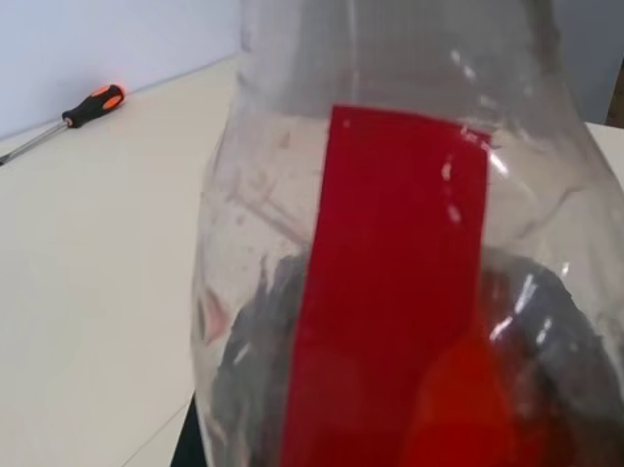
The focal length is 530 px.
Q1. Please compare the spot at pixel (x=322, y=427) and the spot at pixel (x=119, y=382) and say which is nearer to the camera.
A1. spot at pixel (x=322, y=427)

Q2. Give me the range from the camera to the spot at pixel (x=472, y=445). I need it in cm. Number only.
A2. 6.4

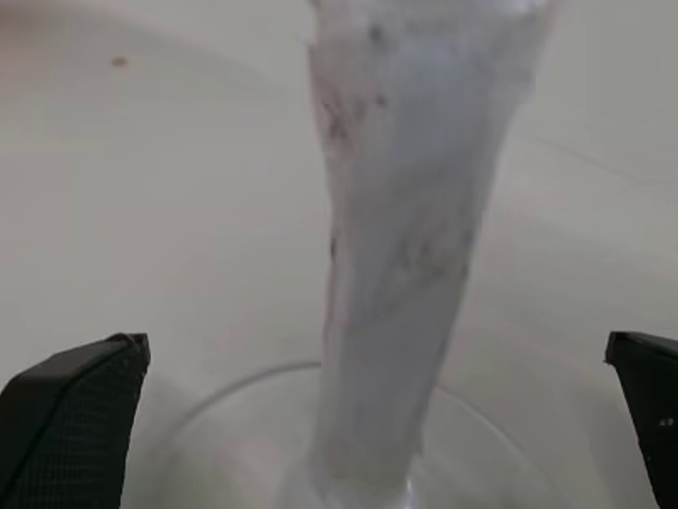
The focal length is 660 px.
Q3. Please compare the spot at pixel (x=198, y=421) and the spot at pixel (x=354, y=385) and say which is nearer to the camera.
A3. spot at pixel (x=354, y=385)

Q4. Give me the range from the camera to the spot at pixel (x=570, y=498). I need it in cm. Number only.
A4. 10.7

